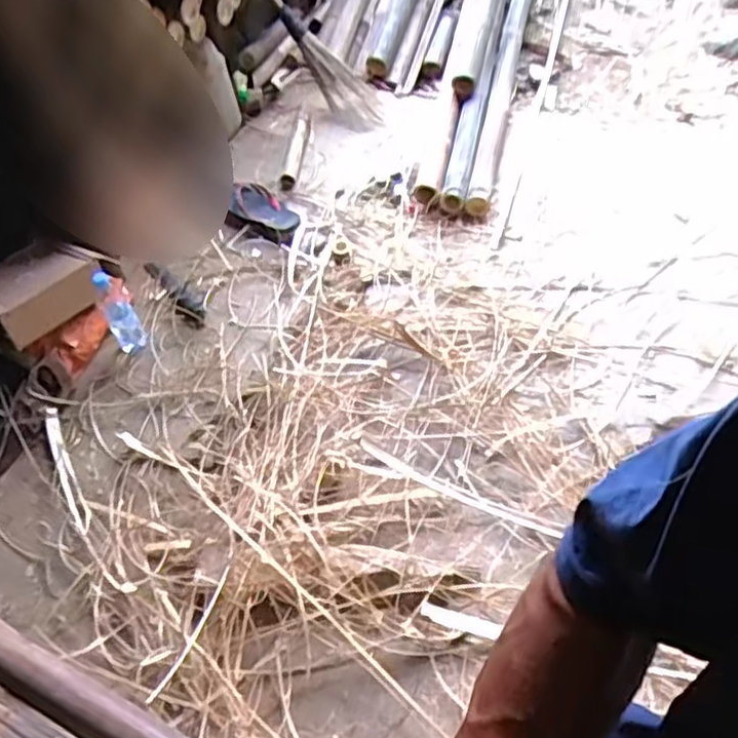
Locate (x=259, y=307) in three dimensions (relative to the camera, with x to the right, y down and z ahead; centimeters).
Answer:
(-27.2, -15.3, 178.6)

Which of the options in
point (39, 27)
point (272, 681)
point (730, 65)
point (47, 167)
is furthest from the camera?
point (730, 65)

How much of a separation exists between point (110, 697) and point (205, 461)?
2.020 ft

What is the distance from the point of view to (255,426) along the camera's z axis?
1.574 metres

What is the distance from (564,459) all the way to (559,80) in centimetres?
138.3

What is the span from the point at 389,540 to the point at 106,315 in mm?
844

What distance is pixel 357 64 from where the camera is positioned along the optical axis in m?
2.342

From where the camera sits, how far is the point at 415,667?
4.189 ft

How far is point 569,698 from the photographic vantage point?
366 millimetres

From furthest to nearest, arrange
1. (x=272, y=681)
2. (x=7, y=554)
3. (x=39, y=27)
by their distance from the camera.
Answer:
(x=39, y=27)
(x=7, y=554)
(x=272, y=681)

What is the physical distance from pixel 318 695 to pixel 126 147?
1402 mm

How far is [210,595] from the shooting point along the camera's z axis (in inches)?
52.94

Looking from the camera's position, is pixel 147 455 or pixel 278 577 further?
pixel 147 455

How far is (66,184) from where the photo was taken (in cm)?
200.3

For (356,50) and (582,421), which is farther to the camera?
(356,50)

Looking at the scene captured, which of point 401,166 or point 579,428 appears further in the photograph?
point 401,166

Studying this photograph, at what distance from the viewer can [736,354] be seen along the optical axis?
1.610 meters

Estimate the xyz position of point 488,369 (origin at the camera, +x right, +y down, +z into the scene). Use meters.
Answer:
(0.269, 0.000, 1.626)

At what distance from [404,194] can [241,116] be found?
0.580 m

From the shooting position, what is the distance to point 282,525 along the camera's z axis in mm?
1396

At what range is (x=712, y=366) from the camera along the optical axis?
160.0cm

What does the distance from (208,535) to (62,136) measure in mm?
1147

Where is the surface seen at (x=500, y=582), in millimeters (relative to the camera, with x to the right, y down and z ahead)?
(246, 400, 1352)
